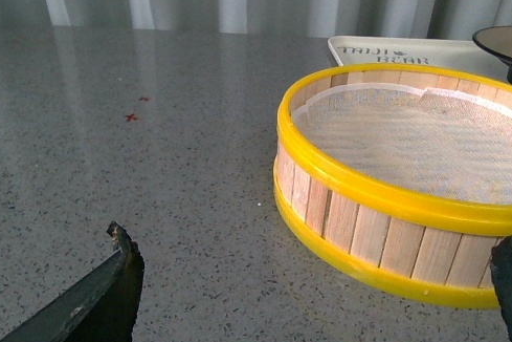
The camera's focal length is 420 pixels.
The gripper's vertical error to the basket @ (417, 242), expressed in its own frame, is 7.1 centimeters down.
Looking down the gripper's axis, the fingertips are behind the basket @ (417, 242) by 9.1 centimeters.
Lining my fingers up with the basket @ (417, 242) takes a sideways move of 6.5 centimeters right.
